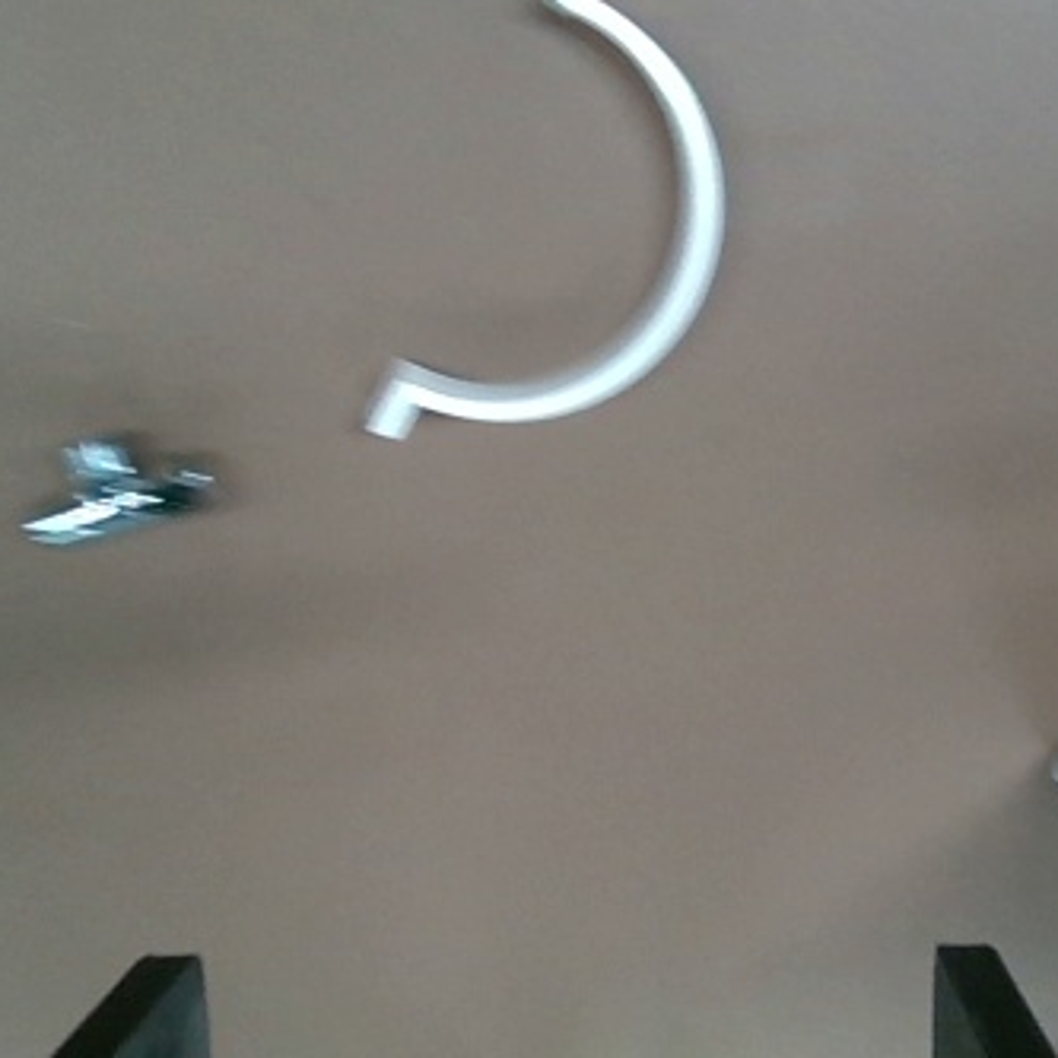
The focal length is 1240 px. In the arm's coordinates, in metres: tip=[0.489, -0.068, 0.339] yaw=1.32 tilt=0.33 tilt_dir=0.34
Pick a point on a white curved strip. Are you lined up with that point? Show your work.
White curved strip: pixel (414, 389)
Going straight down, the gripper lands at: (460, 366)
Offset right in the image ≈ -0.018 m
Offset up in the image ≈ -0.003 m
Image right, in the arm's axes = (cos(yaw), sin(yaw)) = (cos(1.32), sin(1.32)) = (0.248, 0.969)
Image up, in the arm's axes = (-sin(yaw), cos(yaw)) = (-0.969, 0.248)
Move = offset right × image right + offset up × image up = -0.018 × (0.248, 0.969) + (-0.003) × (-0.969, 0.248) = (-0.002, -0.018) m
New position = tip + move = (0.489, -0.068) + (-0.002, -0.018) = (0.487, -0.086) m
Length of the move = √((-0.002)² + (-0.018)²) = 0.018 m
Lined up (within 0.02 m)? 0.018 < 0.02, so yes
